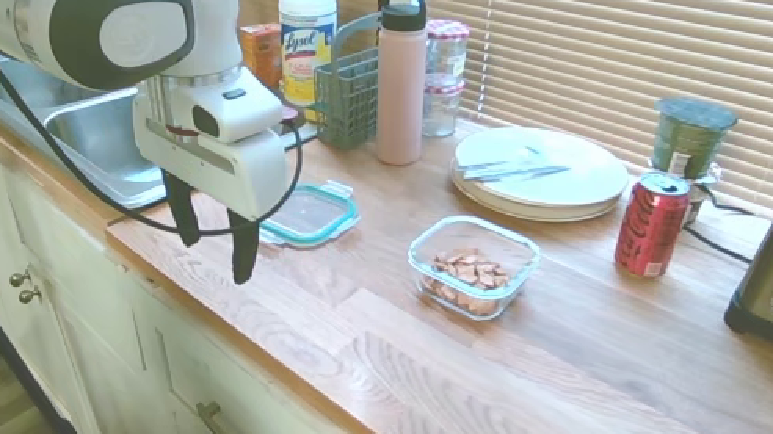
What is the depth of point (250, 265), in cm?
62.0
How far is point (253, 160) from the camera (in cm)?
51.0
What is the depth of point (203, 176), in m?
0.57
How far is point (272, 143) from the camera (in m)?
0.53
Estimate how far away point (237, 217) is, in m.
0.57
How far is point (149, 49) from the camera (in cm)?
43.9
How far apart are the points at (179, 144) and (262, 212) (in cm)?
11.7
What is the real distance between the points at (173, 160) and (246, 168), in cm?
12.7
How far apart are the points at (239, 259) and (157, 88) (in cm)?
18.3
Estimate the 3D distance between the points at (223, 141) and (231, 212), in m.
0.09
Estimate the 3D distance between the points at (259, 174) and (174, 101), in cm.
9.4
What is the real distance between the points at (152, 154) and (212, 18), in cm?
19.2
